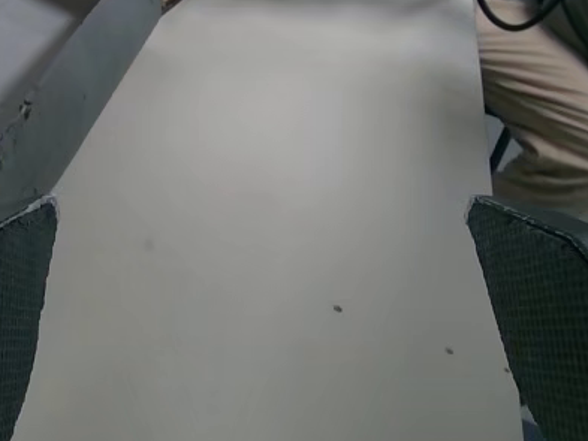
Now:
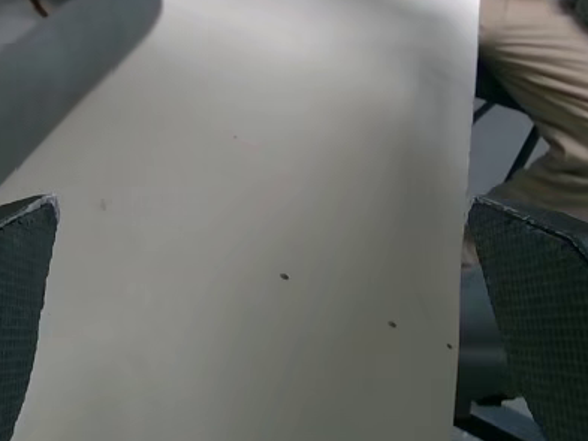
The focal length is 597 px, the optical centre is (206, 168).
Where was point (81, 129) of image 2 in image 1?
[104, 140]
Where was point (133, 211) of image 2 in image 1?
[164, 219]
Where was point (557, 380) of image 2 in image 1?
on the gripper
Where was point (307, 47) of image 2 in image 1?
[310, 54]
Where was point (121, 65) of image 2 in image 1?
[136, 76]
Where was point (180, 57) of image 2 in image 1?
[191, 67]
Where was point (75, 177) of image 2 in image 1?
[103, 187]
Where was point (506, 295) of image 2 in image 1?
on the gripper
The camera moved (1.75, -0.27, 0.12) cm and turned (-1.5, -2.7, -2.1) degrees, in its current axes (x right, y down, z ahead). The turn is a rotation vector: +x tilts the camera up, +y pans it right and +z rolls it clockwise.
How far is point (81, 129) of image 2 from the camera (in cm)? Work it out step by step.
Match in image 1: (104, 140)
Lens distortion: small
Without the rotation = (104, 140) rotated by (1.5, 2.7, 2.1) degrees = (134, 121)
Parallax in x = 134 - 81 = 53 px
Pixels from centre = 134 - 206 = -72 px
Depth = (focal length · move right - pixels from centre · move ahead) / parallax = (597 · 1.75 - (-72) · 0.12) / 53 = (1044.75 - (-8.64)) / 53 = 1053.39 / 53 = 19.9 cm
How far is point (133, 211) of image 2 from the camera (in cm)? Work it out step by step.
Match in image 1: (164, 219)
Lens distortion: small
Without the rotation = (164, 219) rotated by (1.5, 2.7, 2.1) degrees = (191, 202)
Parallax in x = 191 - 133 = 58 px
Pixels from centre = 191 - 206 = -15 px
Depth = (focal length · move right - pixels from centre · move ahead) / parallax = (597 · 1.75 - (-15) · 0.12) / 58 = (1044.75 - (-1.8)) / 58 = 1046.55 / 58 = 18.0 cm
